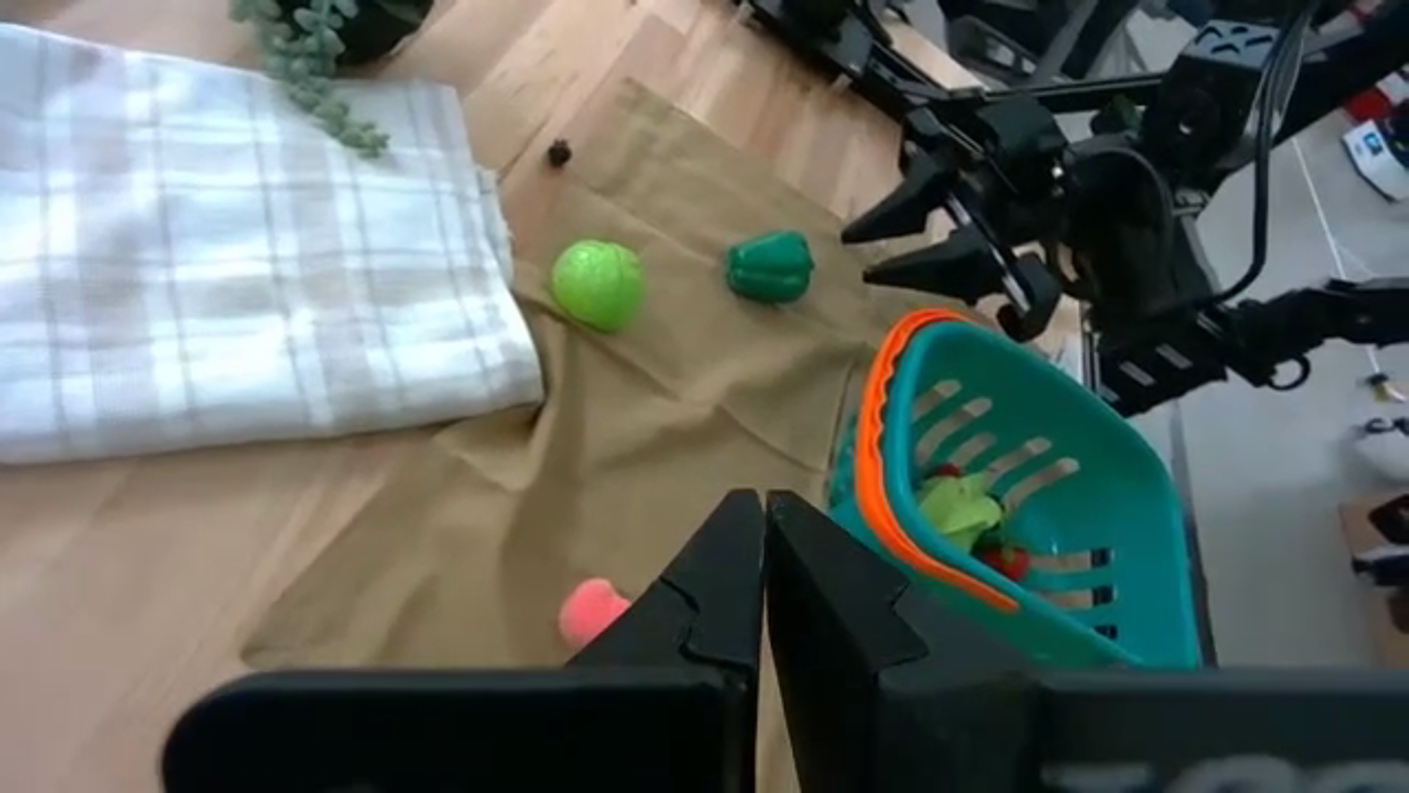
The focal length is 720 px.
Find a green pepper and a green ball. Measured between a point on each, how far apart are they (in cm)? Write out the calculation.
Green pepper: pixel (771, 261), depth: about 45.5 cm
Green ball: pixel (599, 278), depth: about 38.0 cm
Offset across the image: about 10.1 cm
Depth offset = 45.5 - 38.0 = 7.5 cm
Distance = sqrt(offset across the image^2 + depth offset^2) = sqrt(10.1^2 + 7.5^2) = 12.6 cm
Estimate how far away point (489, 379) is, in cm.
33.6
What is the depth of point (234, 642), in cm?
26.9
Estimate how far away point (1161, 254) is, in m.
0.448
